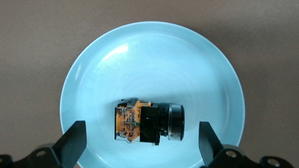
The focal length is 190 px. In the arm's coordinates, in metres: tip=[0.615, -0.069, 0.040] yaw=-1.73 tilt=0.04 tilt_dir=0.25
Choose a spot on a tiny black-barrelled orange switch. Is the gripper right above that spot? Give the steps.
Tiny black-barrelled orange switch: pixel (148, 121)
Spot straight below the gripper: (143, 124)
Error right in the image ≈ 0.006 m
Error up in the image ≈ 0.003 m
Image right, in the arm's axes = (cos(yaw), sin(yaw)) = (cos(-1.73), sin(-1.73)) = (-0.159, -0.987)
Image up, in the arm's axes = (-sin(yaw), cos(yaw)) = (0.987, -0.159)
Move = error right * image right + error up * image up = 0.006 * (-0.159, -0.987) + 0.003 * (0.987, -0.159) = (0.002, -0.006) m
Target = tip + move = (0.615, -0.069) + (0.002, -0.006) = (0.617, -0.075) m
Length of the move = sqrt(0.002^2 + (-0.006)^2) = 0.006 m
Lined up (within 0.02 m)? 0.006 < 0.02, so yes
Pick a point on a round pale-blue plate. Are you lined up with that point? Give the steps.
Round pale-blue plate: pixel (143, 53)
Spot straight below the gripper: (143, 124)
Error right in the image ≈ -0.001 m
Error up in the image ≈ 0.067 m
Image right, in the arm's axes = (cos(yaw), sin(yaw)) = (cos(-1.73), sin(-1.73)) = (-0.159, -0.987)
Image up, in the arm's axes = (-sin(yaw), cos(yaw)) = (0.987, -0.159)
Move = error right * image right + error up * image up = -0.001 * (-0.159, -0.987) + 0.067 * (0.987, -0.159) = (0.066, -0.010) m
Target = tip + move = (0.615, -0.069) + (0.066, -0.010) = (0.681, -0.079) m
Length of the move = sqrt(0.066^2 + (-0.010)^2) = 0.067 m
Lined up (within 0.02 m)? 0.067 >= 0.02, so no
